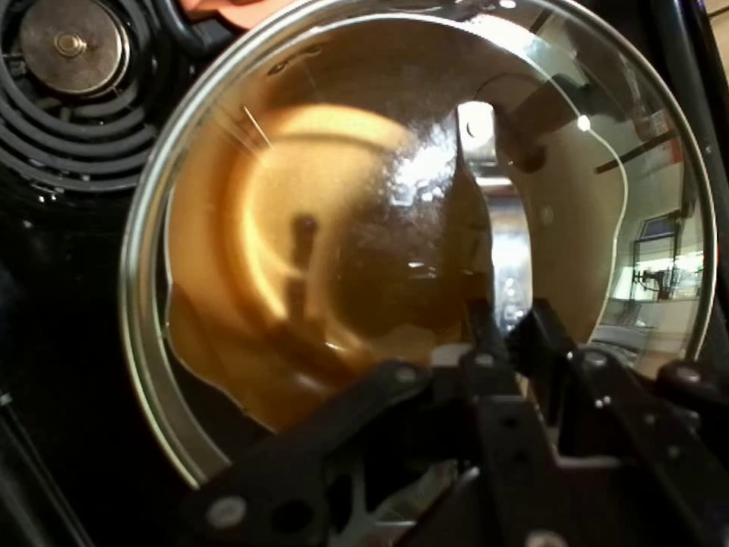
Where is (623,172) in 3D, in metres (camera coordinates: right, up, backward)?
(0.106, 0.042, -0.223)

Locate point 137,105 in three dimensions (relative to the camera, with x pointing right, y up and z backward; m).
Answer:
(-0.149, 0.111, -0.381)

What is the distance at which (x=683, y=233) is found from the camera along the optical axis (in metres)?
0.216

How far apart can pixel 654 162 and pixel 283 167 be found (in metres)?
0.148

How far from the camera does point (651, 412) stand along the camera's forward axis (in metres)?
0.096

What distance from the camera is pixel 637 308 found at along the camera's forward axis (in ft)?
0.739

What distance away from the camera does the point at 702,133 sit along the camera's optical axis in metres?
0.388

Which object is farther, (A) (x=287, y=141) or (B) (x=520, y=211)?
(A) (x=287, y=141)

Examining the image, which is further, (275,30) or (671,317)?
(671,317)

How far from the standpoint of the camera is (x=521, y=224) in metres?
0.162

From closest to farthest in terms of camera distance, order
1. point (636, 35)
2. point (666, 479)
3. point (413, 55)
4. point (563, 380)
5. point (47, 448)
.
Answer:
point (666, 479)
point (563, 380)
point (413, 55)
point (636, 35)
point (47, 448)

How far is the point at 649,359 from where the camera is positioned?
21.8 centimetres

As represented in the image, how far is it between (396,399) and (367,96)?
0.465 feet

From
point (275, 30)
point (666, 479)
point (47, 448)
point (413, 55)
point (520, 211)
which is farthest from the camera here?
point (47, 448)

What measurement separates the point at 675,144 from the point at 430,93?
97mm

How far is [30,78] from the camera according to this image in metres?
0.380

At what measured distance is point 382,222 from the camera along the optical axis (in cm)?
22.2

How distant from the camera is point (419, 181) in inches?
8.58

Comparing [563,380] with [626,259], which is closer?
[563,380]

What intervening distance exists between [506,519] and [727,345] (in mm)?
451

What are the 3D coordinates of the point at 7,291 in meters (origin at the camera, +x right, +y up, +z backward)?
(-0.249, -0.013, -0.410)

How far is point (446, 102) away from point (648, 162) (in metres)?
0.085

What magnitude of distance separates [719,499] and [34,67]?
0.428 m
